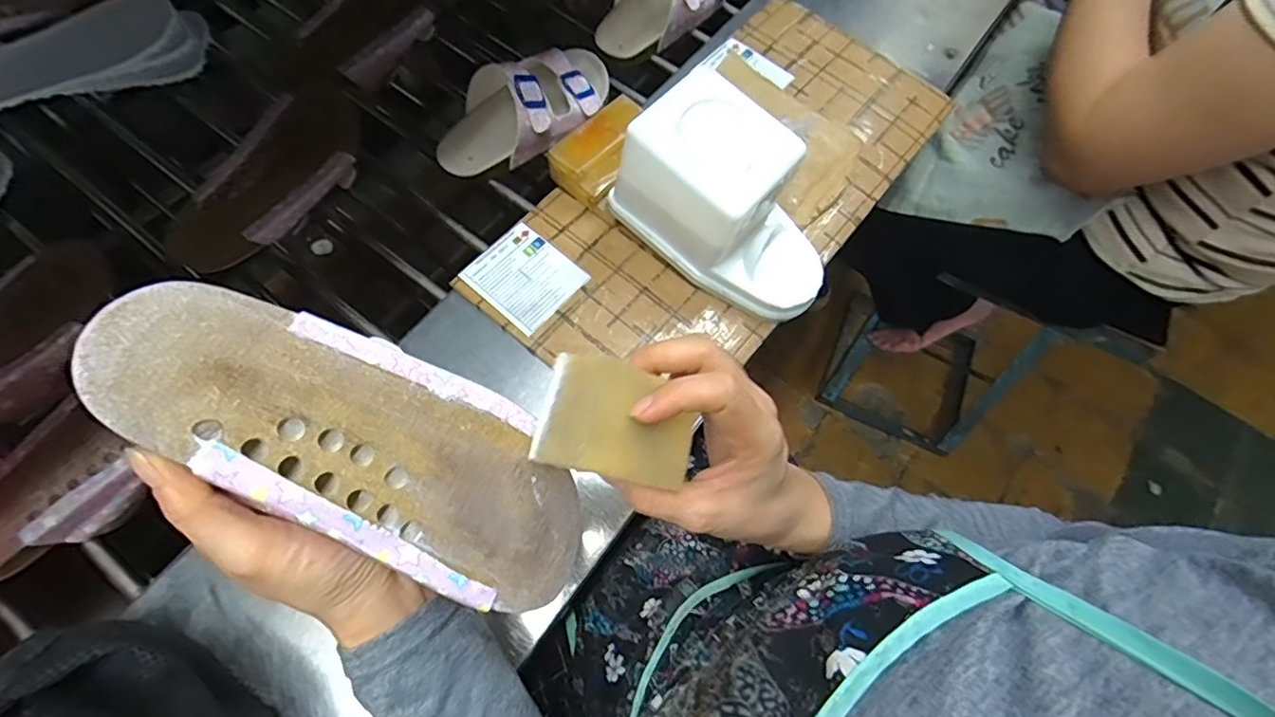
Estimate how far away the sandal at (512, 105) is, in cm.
57.3
